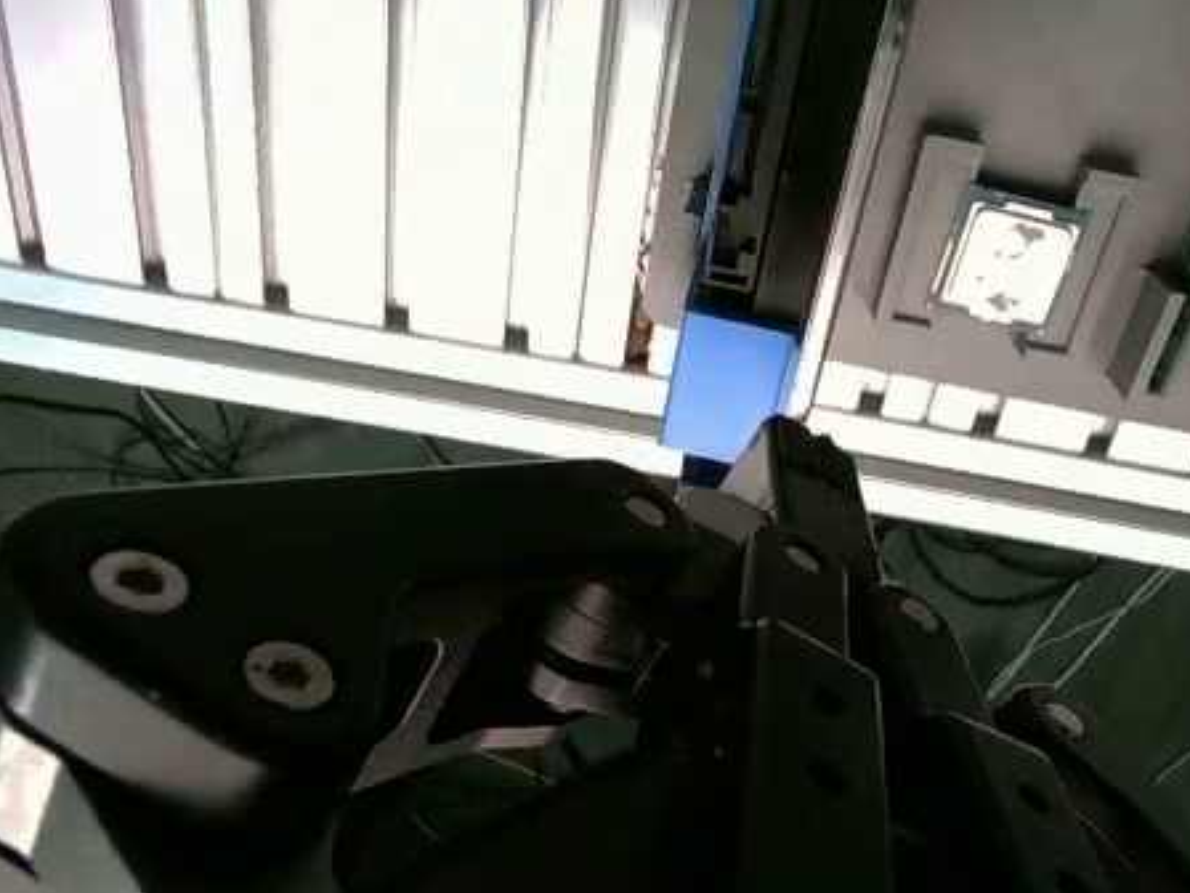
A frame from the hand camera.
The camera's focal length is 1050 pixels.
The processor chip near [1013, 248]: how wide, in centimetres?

3.5 cm

